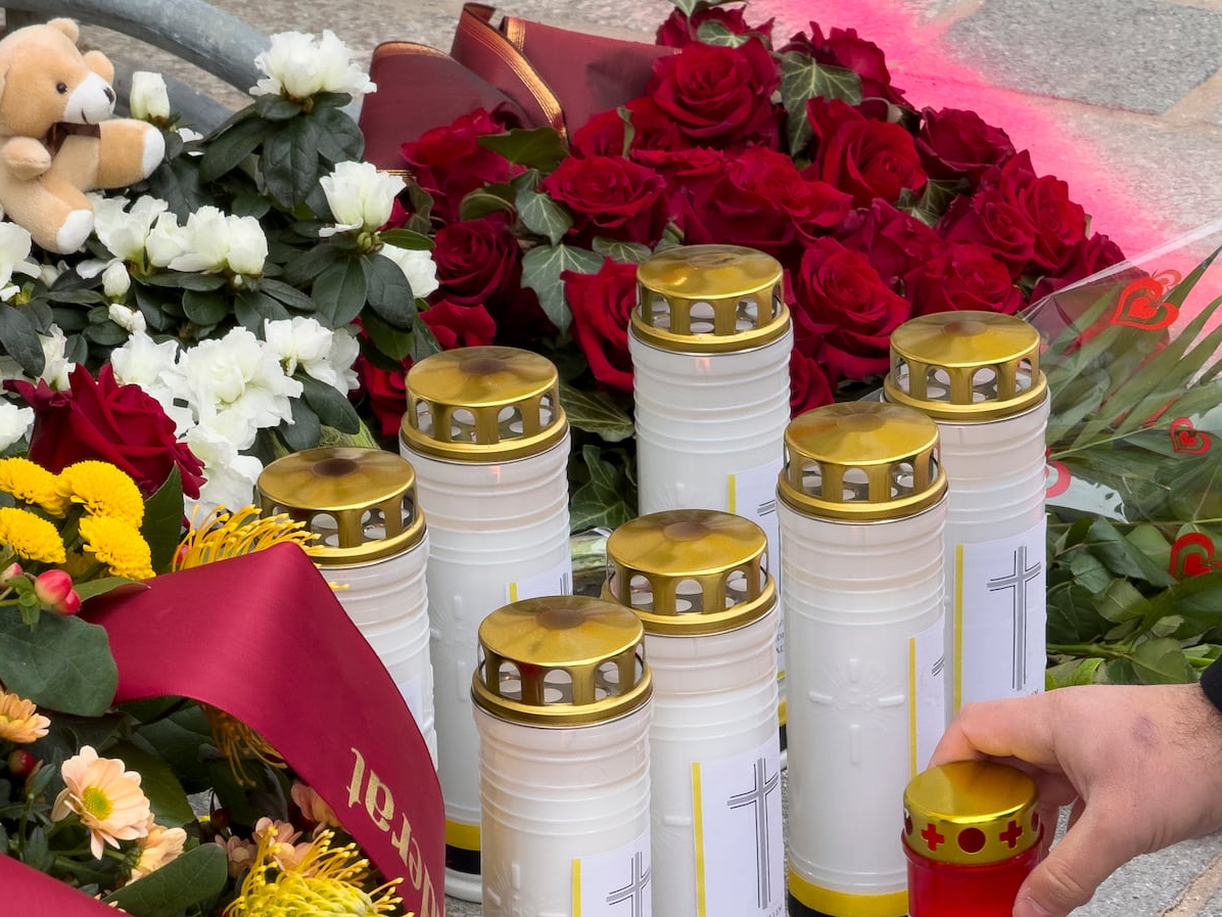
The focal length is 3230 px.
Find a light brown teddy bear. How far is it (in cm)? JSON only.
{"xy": [57, 133], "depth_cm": 173.8}
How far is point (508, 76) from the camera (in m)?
2.134
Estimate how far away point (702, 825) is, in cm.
144.7
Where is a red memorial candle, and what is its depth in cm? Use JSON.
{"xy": [973, 916], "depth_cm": 144.4}
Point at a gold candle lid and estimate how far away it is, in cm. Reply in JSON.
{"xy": [560, 662], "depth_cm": 134.2}
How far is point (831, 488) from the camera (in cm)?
147.7
